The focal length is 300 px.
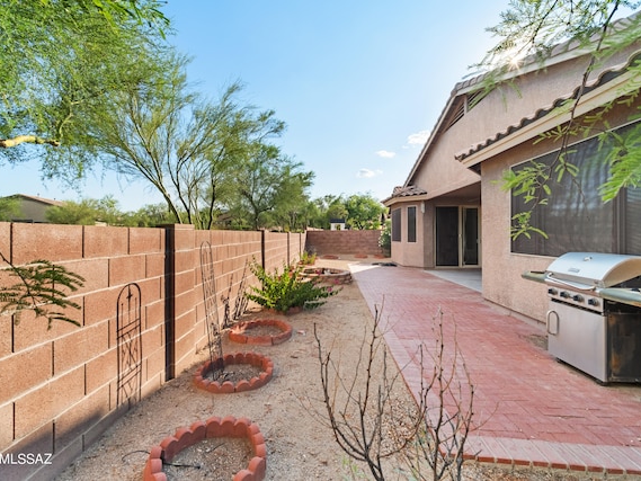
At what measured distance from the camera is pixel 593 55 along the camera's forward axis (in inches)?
57.4

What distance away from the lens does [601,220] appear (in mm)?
4050

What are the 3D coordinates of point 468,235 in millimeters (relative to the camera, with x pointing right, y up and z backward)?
(6252, 192, -12711)

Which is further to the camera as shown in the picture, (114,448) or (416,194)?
(416,194)

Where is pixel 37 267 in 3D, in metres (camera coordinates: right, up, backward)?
(-1.81, -0.17, -1.85)

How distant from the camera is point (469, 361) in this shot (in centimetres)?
390

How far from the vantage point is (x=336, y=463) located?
2154 mm

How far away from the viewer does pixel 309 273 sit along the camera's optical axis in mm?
11025

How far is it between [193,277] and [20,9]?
3.10m

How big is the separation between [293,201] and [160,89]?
38.9 feet

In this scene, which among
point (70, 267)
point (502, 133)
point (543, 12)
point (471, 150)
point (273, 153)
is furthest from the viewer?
point (273, 153)

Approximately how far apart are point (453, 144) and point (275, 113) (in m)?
7.57

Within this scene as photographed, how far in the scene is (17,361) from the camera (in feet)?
5.74

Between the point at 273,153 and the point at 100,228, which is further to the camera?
the point at 273,153

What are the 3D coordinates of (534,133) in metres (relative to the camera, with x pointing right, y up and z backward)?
(3.34, 1.67, -4.70)

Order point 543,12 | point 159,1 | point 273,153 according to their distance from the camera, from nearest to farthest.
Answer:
point 543,12, point 159,1, point 273,153

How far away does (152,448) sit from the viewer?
210 centimetres

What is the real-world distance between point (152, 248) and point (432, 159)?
42.0ft

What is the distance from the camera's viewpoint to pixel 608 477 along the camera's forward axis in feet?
6.80

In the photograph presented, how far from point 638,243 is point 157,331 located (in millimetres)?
5628

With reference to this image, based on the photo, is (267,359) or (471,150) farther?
(471,150)

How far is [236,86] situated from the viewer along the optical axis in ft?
34.3

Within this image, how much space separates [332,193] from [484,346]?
141 ft
